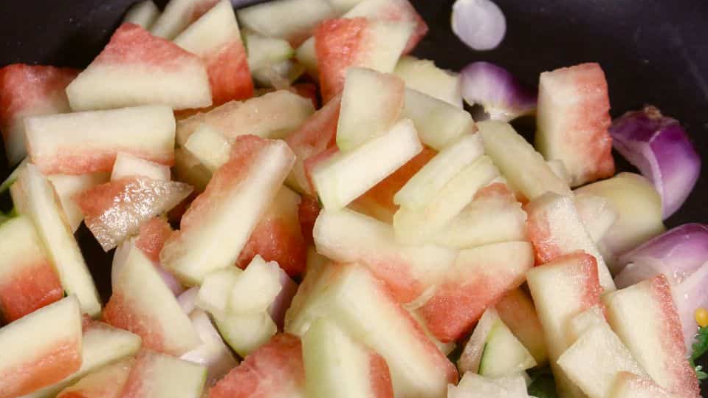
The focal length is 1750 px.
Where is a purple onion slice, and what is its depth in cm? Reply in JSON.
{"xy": [495, 91], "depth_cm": 55.4}
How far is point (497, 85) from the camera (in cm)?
55.4
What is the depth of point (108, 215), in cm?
49.8
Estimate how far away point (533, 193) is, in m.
0.51
